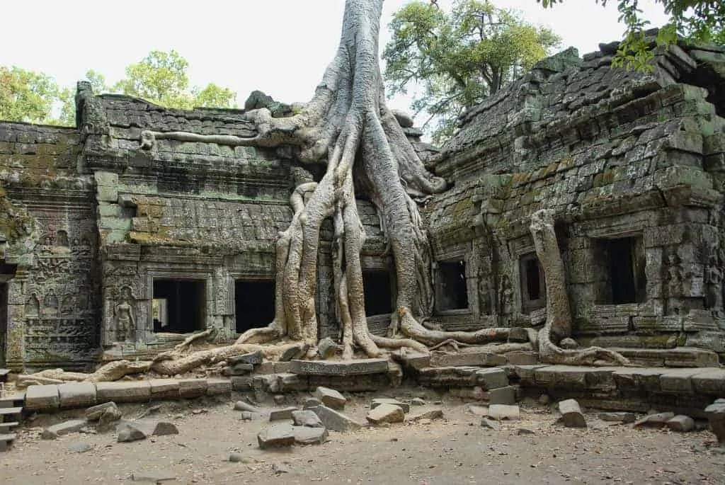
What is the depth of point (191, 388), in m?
8.047
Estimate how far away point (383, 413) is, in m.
6.758
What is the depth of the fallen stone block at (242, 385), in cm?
864.8
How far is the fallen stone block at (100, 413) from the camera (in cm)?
692.6
